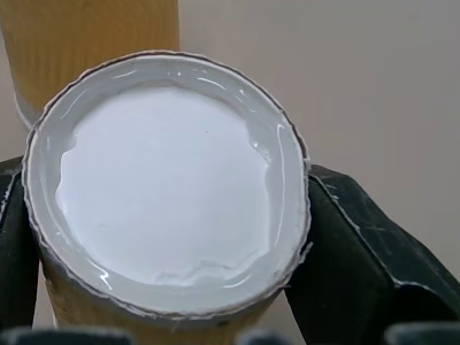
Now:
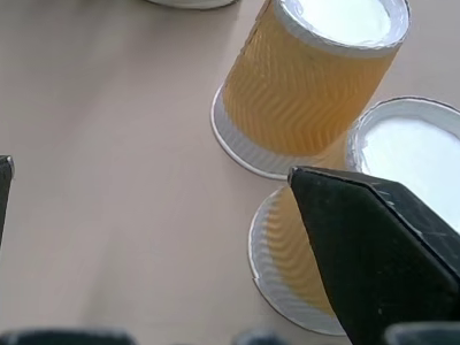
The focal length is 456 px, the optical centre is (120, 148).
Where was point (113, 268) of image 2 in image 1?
out of view
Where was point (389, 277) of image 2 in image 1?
on the gripper
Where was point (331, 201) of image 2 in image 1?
on the gripper
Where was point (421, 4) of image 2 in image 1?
out of view
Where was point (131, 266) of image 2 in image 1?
out of view
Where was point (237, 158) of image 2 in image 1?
hidden
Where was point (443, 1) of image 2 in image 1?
out of view
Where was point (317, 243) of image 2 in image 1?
on the gripper
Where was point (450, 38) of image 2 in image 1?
out of view
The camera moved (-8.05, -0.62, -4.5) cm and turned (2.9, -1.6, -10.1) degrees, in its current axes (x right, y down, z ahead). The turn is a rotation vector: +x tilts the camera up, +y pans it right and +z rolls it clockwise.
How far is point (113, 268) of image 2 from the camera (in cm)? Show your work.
Same point in image 1: out of view, so can't triangulate
Depth by eye ≈ 20.4 cm
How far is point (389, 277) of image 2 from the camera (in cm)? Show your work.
Same point in image 1: it moves with the camera, so can't triangulate
Depth by eye ≈ 7.0 cm
